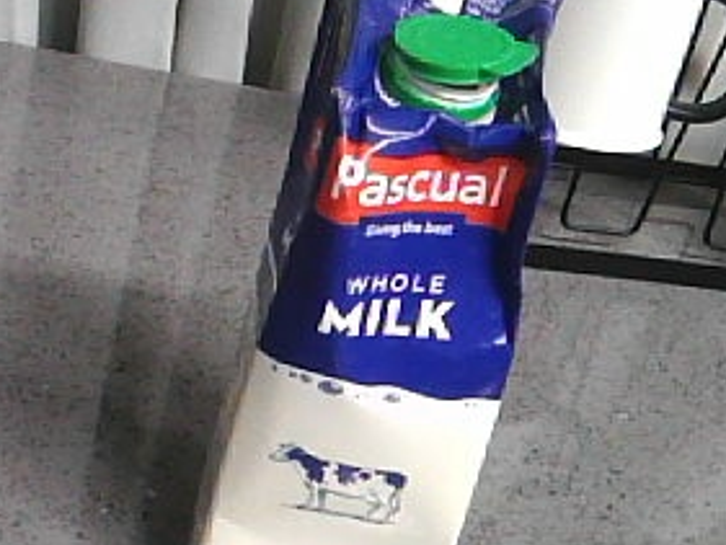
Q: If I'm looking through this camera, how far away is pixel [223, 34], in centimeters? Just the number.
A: 76.7
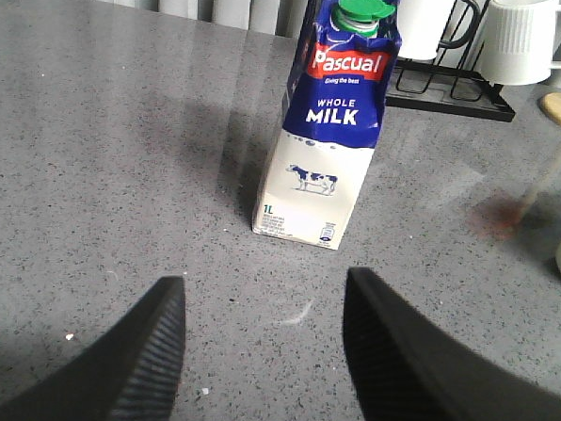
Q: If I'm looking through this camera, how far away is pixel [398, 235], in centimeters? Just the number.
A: 42.5
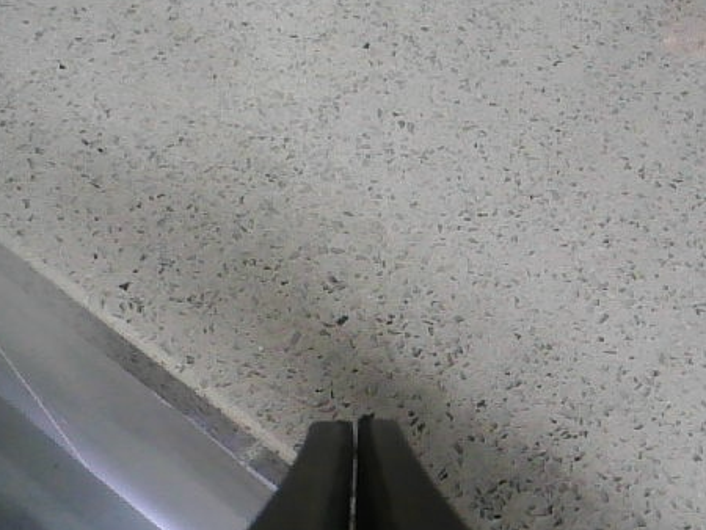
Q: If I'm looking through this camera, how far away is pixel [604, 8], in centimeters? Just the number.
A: 31.9
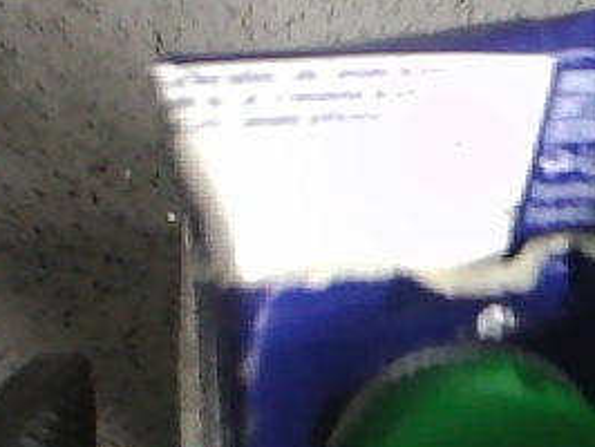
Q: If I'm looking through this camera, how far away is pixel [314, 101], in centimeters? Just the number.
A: 10.3
